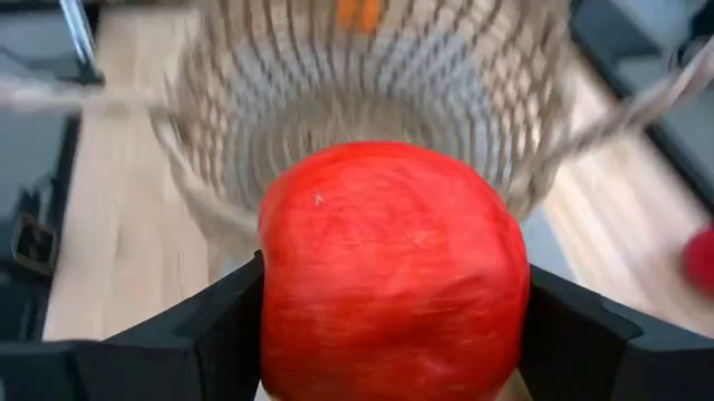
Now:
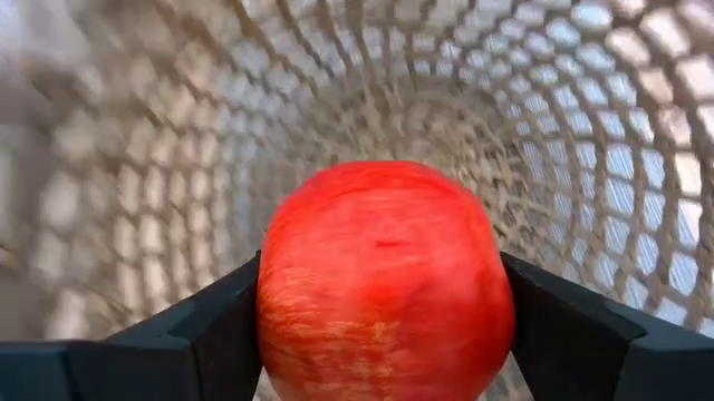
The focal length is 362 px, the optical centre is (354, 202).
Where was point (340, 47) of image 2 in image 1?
[317, 61]
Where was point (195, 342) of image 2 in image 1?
on the gripper
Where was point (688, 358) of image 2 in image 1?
on the gripper
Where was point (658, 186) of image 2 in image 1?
[498, 139]
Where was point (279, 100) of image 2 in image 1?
[276, 90]
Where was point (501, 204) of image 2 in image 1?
hidden
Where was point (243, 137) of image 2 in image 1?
[251, 106]
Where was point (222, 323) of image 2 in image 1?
on the gripper
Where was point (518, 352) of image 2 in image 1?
on the gripper
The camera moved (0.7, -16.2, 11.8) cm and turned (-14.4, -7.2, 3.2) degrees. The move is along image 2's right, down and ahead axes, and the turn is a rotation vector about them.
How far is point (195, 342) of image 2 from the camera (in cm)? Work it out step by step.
Same point in image 1: it moves with the camera, so can't triangulate
Estimated depth ≈ 5.8 cm
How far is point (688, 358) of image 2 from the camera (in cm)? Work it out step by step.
Same point in image 1: it moves with the camera, so can't triangulate
Estimated depth ≈ 4.9 cm
